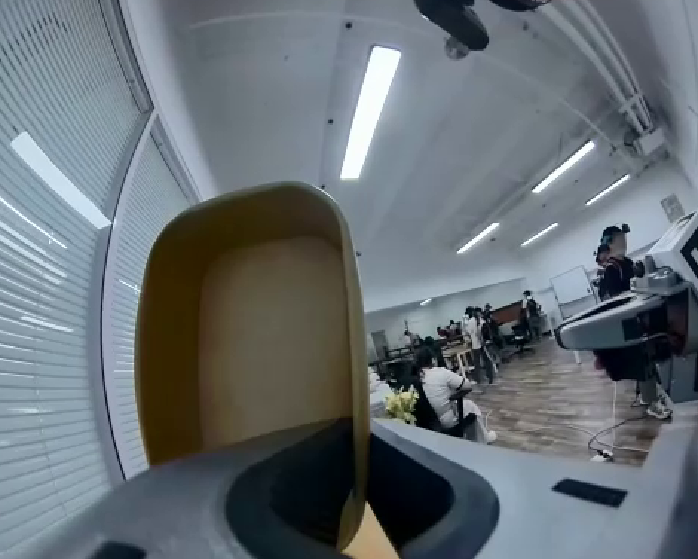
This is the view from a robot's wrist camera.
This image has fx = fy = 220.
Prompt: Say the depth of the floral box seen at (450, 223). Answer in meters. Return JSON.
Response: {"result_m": null}

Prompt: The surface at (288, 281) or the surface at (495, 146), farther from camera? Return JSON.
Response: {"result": "surface at (495, 146)"}

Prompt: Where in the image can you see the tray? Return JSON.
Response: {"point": [254, 330]}

